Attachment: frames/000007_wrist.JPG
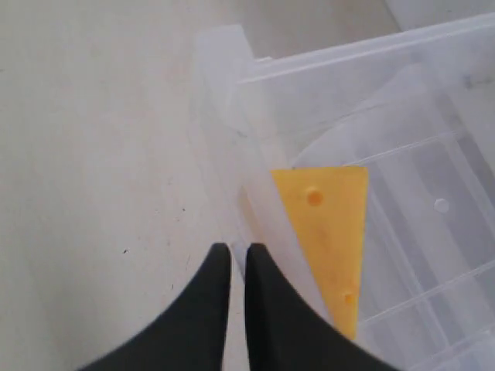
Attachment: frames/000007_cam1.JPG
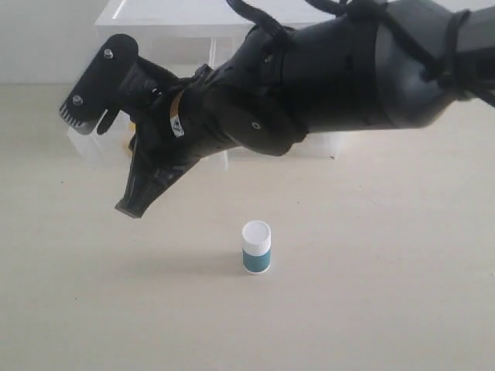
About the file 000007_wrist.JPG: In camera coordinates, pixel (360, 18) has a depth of 48.2 cm.
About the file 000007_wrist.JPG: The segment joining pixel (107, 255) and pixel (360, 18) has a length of 40.8 cm.
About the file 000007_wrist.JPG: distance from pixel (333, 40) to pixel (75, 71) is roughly 28.4 cm
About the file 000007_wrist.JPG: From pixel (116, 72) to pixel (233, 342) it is 23.4 cm.
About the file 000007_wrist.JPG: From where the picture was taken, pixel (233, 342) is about 27.0 cm away.
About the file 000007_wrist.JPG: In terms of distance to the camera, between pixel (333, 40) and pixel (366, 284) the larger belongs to pixel (333, 40).
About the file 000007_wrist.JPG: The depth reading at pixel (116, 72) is 32.5 cm.
